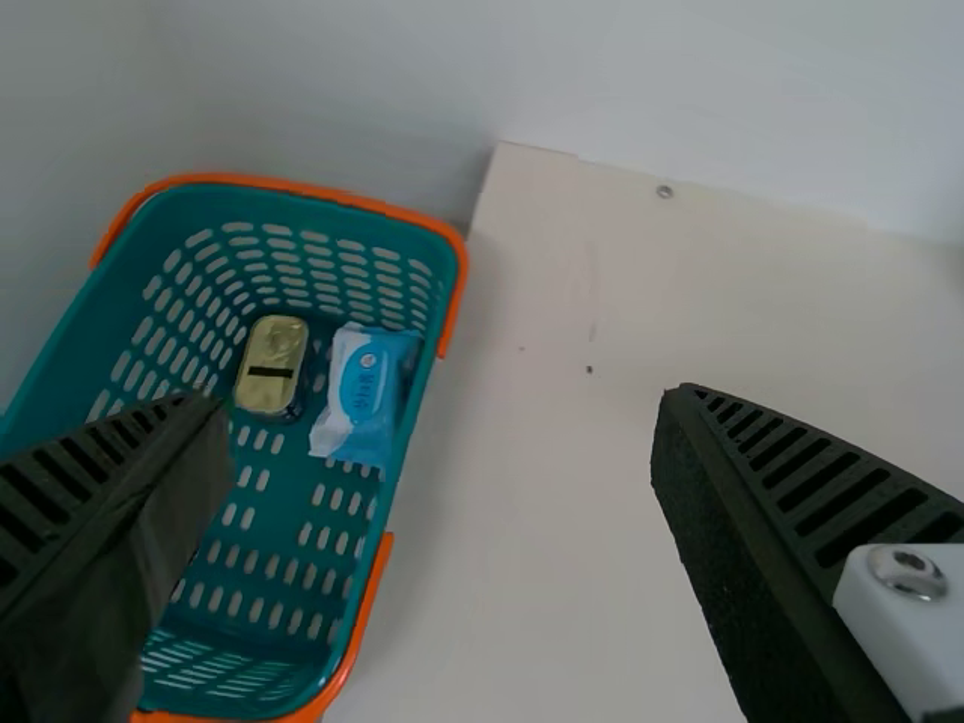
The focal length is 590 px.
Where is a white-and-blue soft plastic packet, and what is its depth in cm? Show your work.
Location: (353, 430)
Opposite edges: (345, 462), (378, 329)
Span in the image = sqrt((378 - 345)^2 + (462 - 329)^2) = 137 px
Real span ≈ 13.4 cm
Depth = focal length * real span / span in the image = 590 * 13.4 / 137 = 57.7 cm
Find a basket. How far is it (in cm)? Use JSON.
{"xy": [205, 255], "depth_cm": 53.0}
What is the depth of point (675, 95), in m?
0.492
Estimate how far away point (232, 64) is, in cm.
56.6
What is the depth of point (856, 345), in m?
0.500
